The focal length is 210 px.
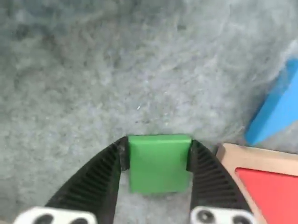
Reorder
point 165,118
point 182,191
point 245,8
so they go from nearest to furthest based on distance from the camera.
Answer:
point 245,8 < point 165,118 < point 182,191

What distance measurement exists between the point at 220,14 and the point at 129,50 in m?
0.045

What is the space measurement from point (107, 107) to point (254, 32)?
8.2cm

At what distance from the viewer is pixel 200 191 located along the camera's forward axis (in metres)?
0.086

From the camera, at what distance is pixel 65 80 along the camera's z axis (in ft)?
0.352

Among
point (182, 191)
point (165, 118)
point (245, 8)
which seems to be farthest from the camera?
point (182, 191)

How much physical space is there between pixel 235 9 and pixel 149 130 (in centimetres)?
7.3

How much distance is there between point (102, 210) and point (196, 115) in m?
0.067

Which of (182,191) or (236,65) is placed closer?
(236,65)

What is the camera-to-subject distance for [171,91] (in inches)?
4.34

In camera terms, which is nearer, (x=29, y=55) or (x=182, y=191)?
(x=29, y=55)

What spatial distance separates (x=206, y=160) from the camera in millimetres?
104

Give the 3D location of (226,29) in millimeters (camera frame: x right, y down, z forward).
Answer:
(36, -39, 99)

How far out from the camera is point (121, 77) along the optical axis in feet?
0.352

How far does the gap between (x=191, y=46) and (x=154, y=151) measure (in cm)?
5.8

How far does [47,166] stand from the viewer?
12.8 centimetres

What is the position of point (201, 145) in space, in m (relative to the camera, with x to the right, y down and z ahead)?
(0.029, 0.018, 0.115)

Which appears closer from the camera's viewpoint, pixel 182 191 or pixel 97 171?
pixel 97 171

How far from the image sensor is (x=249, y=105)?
114 mm

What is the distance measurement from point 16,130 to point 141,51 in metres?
0.081

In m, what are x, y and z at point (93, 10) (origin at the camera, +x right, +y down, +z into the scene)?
(-0.025, -0.045, 0.095)

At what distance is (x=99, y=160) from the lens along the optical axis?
10.2 centimetres

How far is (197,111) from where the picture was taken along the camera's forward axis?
0.115 meters
